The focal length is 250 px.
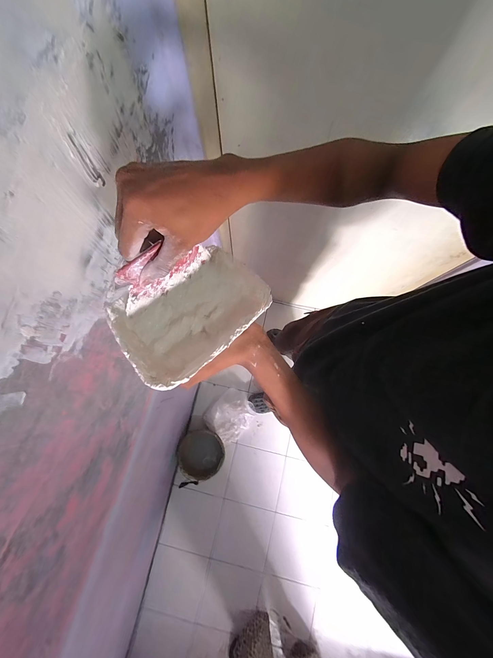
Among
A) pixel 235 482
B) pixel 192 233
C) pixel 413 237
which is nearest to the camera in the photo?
pixel 192 233

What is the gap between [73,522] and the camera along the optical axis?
50.2 centimetres

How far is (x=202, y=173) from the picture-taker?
21.7 cm

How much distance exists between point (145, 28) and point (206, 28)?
0.09 m

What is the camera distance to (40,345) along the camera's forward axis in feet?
1.09

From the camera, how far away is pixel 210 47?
0.42m

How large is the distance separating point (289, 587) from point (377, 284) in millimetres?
1642

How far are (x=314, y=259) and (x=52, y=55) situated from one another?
0.93 meters

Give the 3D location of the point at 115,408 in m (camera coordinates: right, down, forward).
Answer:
(-0.299, 0.182, 0.573)

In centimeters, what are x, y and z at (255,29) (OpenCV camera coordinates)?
(1.5, -47.4, 39.8)

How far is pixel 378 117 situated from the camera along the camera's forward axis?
494mm

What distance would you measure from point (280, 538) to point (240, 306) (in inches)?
63.28

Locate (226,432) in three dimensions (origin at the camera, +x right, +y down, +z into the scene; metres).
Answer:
(-0.115, 0.598, 1.455)

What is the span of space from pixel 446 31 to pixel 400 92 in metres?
0.09

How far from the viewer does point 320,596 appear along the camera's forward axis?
4.416ft

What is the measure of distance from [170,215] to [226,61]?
17.50 inches

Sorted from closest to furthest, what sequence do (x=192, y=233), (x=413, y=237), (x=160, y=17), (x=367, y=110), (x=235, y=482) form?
(x=192, y=233)
(x=160, y=17)
(x=367, y=110)
(x=413, y=237)
(x=235, y=482)

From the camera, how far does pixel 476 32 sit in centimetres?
35.8

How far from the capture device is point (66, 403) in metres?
0.40

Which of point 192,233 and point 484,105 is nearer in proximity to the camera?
point 192,233

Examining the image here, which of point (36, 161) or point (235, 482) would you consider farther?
point (235, 482)

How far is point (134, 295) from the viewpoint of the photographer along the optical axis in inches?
10.26

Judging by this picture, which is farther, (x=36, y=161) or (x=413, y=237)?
(x=413, y=237)
